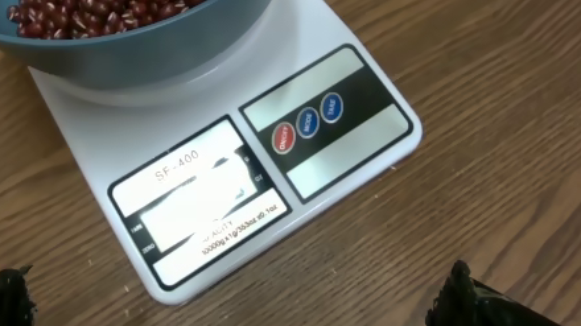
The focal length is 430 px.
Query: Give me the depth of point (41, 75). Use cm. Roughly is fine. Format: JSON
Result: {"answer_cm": 21}
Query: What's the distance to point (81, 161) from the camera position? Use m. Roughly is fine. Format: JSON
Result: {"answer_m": 0.20}
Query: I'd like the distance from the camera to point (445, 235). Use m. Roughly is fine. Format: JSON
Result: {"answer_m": 0.22}
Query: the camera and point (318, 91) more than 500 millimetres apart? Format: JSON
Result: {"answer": false}
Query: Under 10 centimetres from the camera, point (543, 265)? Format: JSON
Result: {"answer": false}
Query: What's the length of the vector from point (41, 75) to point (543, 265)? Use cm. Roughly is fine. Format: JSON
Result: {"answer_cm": 26}
